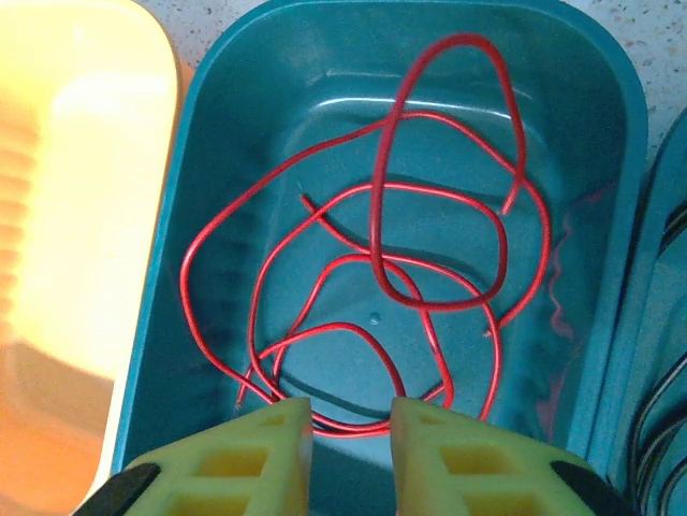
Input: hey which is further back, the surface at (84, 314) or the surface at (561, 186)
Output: surface at (84, 314)
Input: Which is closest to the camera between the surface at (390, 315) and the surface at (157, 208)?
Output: surface at (157, 208)
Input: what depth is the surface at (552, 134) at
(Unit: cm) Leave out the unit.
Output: 17.6
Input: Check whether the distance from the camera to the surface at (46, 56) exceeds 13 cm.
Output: Yes.
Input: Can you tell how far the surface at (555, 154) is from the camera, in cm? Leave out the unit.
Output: 17.8
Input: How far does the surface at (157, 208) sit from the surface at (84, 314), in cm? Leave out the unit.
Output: 13.3
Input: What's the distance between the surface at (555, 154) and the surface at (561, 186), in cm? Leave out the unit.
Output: 1.4
